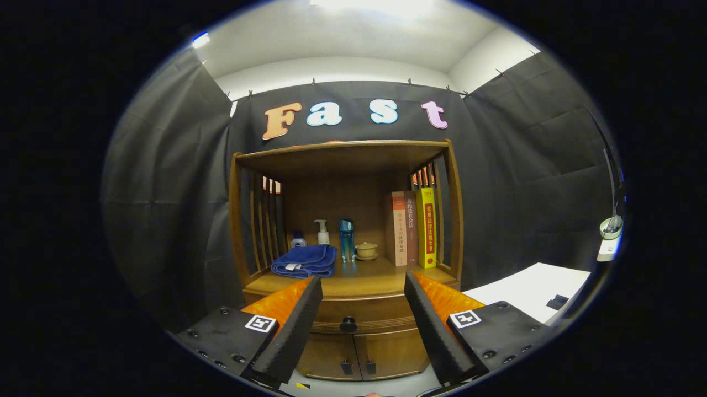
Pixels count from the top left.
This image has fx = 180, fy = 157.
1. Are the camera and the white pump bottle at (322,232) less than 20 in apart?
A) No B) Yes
A)
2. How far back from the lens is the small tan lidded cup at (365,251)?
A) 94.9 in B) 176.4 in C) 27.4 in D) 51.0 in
C)
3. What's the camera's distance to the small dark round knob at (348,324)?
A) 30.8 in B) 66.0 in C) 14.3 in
C)
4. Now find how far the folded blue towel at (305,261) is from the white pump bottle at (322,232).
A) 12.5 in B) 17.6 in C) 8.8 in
C)
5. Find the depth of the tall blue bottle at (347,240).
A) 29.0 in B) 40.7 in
A)
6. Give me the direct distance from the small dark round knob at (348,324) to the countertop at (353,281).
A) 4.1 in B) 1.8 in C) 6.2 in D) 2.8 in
C)
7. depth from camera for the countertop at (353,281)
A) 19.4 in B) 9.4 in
A)
